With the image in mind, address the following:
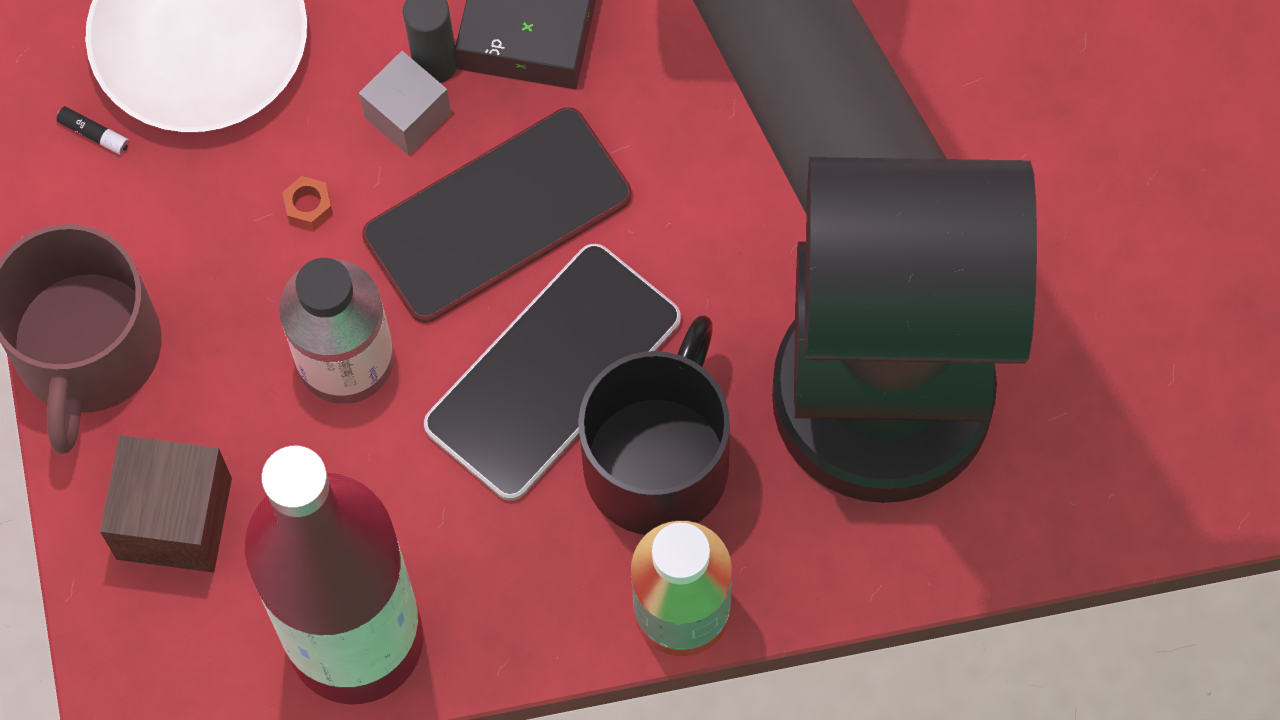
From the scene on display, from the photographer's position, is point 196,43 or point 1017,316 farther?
point 196,43

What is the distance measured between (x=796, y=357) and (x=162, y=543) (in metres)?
0.36

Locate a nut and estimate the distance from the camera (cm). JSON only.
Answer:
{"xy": [307, 189], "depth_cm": 199.0}

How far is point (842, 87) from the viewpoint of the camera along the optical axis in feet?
5.46

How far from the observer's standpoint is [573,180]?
78.30 inches

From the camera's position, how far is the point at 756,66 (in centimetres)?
171.6

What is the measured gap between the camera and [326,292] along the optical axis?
6.066ft

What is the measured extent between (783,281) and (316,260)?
28.4 centimetres

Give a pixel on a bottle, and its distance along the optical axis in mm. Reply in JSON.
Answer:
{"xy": [337, 330], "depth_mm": 1866}

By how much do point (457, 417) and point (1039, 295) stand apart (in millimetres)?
340

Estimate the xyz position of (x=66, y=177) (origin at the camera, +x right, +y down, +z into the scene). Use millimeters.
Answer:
(-334, -106, 2004)

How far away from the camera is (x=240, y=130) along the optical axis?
6.601 feet

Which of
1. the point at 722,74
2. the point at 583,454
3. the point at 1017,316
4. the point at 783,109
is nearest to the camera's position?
the point at 1017,316

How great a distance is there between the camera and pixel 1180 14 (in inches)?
79.75

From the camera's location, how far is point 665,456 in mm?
1937

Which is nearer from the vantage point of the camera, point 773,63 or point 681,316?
point 773,63

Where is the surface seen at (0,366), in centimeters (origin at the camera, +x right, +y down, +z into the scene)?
(-54.7, 0.6, 294.1)

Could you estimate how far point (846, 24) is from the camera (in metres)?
1.71

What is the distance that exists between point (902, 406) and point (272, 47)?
459mm
